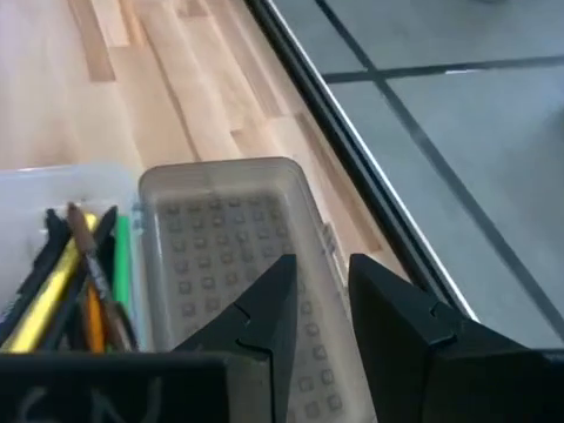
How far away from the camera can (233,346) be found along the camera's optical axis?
2.35 inches

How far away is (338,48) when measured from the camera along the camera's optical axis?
196.5 centimetres

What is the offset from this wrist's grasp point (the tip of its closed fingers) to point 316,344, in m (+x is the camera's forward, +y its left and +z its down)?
(0.173, -0.011, 0.080)

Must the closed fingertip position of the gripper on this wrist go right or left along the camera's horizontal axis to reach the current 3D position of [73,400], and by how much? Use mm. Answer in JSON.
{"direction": "left", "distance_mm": 34}

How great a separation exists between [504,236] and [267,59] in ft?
4.883

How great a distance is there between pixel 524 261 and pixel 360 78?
1.106 metres

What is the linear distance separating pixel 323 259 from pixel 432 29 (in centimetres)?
243.7

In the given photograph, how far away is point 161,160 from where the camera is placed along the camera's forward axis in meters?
0.345

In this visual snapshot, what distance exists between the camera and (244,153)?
37.1 cm

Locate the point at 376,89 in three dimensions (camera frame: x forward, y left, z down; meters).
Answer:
(1.854, -0.464, -0.596)

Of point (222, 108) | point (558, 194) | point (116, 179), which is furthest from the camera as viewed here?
point (558, 194)

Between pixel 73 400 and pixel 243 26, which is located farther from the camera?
pixel 243 26

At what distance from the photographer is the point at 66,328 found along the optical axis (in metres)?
0.231

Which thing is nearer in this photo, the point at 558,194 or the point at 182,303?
the point at 182,303

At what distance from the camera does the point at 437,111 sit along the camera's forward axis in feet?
6.166

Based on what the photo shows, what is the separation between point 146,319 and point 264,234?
4.39 inches

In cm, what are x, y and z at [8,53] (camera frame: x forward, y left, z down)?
(36.7, 25.8, -15.0)

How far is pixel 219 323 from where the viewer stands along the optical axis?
6.7 cm

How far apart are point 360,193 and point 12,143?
306 mm

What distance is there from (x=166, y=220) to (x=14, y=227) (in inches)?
4.17

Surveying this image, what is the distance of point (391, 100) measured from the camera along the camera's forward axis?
1842mm

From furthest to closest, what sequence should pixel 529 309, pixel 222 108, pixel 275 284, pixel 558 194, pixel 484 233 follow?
1. pixel 558 194
2. pixel 484 233
3. pixel 529 309
4. pixel 222 108
5. pixel 275 284

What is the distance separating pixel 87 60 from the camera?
15.21 inches

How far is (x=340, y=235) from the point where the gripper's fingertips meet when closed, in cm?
24.0

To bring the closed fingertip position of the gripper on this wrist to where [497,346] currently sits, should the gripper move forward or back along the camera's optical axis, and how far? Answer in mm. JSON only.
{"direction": "back", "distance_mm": 50}

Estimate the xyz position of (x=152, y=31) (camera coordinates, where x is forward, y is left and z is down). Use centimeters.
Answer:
(43.1, 14.5, -20.2)

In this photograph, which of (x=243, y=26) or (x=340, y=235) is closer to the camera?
(x=340, y=235)
